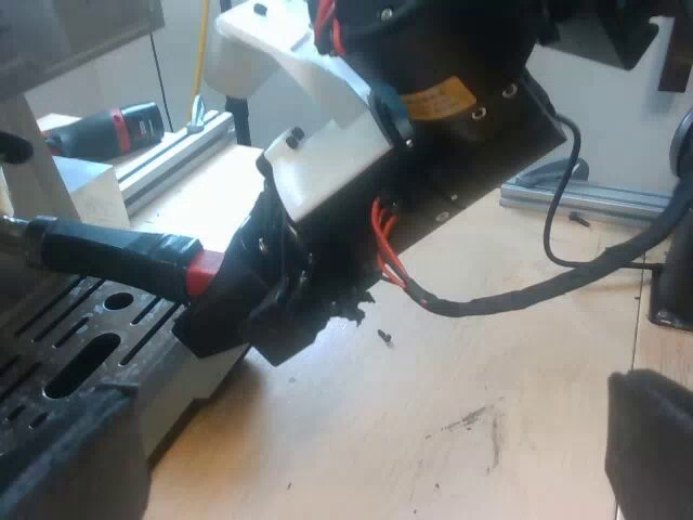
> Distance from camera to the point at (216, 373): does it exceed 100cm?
No.
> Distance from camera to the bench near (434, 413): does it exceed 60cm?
No.
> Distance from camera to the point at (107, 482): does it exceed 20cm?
No.
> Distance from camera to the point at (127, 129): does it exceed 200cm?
No.
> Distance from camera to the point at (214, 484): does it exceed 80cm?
No.
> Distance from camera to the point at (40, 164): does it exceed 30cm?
Yes.
